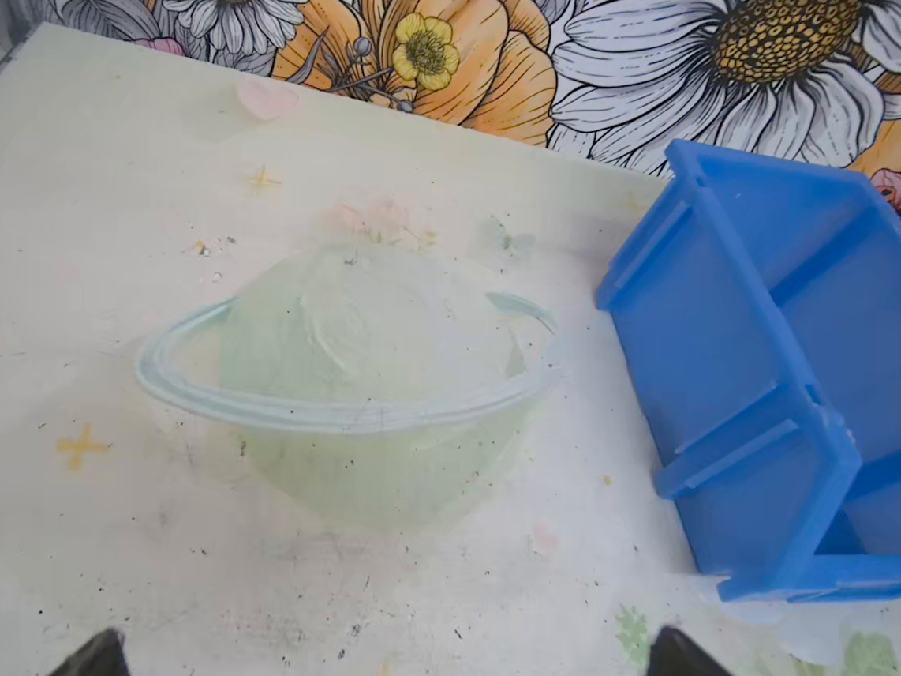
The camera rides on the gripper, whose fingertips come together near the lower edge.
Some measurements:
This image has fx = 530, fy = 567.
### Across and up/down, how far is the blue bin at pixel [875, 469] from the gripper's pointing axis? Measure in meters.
Right 0.310 meters / down 0.119 meters

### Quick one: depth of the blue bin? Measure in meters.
Approximately 0.336 meters

